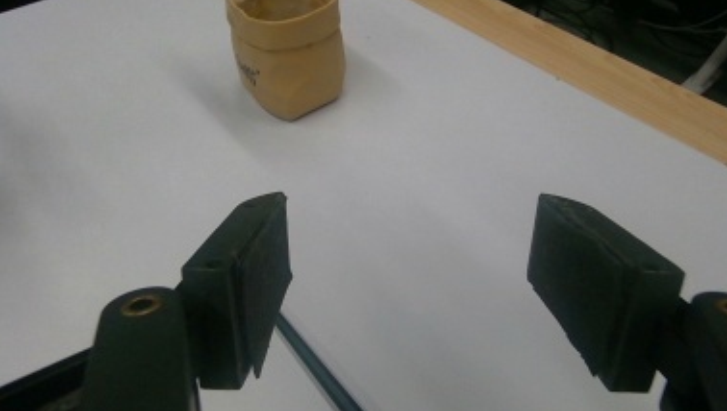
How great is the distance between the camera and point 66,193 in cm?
26.6

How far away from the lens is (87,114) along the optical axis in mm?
308

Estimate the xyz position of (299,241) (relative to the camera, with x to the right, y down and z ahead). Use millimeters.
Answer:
(-37, 21, 244)

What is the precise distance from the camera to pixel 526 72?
1.090 feet

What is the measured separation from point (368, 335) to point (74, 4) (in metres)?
0.416

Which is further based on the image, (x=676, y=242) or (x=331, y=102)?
(x=331, y=102)

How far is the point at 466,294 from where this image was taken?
0.223 meters

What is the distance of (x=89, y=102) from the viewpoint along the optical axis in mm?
316

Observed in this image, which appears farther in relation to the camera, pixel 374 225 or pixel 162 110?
pixel 162 110

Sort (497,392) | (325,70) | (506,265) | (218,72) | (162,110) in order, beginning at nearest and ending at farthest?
1. (497,392)
2. (506,265)
3. (325,70)
4. (162,110)
5. (218,72)

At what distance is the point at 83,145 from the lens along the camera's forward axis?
11.40 inches

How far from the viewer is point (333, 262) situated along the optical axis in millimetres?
235

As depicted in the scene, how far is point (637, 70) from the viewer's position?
14.32 inches

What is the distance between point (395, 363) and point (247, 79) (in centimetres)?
21.0

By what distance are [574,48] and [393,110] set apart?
204 millimetres

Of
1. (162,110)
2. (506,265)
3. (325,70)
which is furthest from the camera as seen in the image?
(162,110)

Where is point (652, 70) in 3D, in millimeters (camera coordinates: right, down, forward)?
(1023, -479, 1441)

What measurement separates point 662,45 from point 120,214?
1.896 meters

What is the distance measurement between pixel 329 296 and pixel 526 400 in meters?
0.107

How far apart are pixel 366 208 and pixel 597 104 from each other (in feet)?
0.647

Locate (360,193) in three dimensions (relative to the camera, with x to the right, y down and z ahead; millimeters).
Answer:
(-2, -8, 264)

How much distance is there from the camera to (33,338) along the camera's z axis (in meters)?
0.212

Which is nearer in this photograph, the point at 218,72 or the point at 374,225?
the point at 374,225
